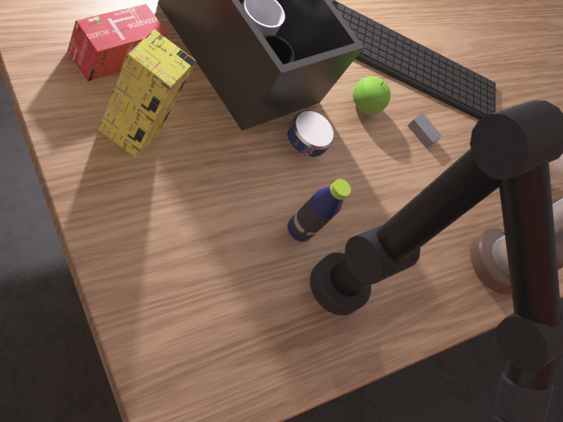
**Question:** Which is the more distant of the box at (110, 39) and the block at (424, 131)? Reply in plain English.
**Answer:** Comparing the block at (424, 131) and the box at (110, 39), the more distant object is the block.

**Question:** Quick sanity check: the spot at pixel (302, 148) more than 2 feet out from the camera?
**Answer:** Yes.

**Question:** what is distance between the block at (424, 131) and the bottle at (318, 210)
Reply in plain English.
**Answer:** The distance from the block at (424, 131) to the bottle at (318, 210) is 1.4 feet.

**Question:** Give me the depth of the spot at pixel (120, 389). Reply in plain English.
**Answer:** The camera depth at the spot at pixel (120, 389) is 3.1 feet.

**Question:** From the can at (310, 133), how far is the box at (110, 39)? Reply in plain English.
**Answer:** The vector from the can at (310, 133) to the box at (110, 39) has a length of 1.3 feet.

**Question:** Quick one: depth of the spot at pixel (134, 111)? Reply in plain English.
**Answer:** From where the picture was taken, the spot at pixel (134, 111) is about 3.4 feet away.

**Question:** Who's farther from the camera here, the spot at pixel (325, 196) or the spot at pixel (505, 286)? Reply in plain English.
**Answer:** Comparing the spot at pixel (325, 196) with the spot at pixel (505, 286), the object at greater depth is the spot at pixel (505, 286).

